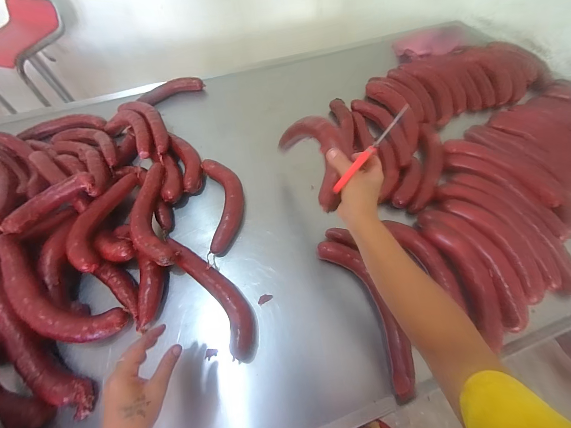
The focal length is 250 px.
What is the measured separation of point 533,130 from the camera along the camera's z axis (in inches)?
28.39

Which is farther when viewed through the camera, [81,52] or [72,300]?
[81,52]

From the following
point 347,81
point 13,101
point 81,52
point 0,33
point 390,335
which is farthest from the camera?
point 81,52

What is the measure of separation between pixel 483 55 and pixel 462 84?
0.631 feet

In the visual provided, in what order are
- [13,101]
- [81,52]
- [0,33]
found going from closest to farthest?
[0,33], [13,101], [81,52]

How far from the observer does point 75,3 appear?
168.8 centimetres

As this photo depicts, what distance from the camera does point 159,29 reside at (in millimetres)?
2081

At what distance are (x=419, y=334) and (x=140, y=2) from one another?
2.690 m

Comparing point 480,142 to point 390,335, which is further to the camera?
point 480,142

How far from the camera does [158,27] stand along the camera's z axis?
2070mm

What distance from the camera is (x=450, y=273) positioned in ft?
1.582

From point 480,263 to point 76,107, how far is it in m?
2.126

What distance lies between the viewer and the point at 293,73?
120.5cm

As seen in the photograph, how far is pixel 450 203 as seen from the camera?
0.567 m

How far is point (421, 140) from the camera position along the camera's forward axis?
0.705m

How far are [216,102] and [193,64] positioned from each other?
184.9cm

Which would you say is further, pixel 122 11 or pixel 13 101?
pixel 122 11

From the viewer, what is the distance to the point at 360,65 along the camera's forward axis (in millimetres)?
1149

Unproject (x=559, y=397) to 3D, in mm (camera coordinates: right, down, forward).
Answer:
(1349, 905, 1253)

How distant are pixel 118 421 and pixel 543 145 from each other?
3.463 feet

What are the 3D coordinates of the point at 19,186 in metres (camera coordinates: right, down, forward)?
(-0.658, -0.068, 0.629)

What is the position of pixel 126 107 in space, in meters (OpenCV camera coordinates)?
(-0.477, -0.320, 0.760)

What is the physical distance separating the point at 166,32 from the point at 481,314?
272.5 cm
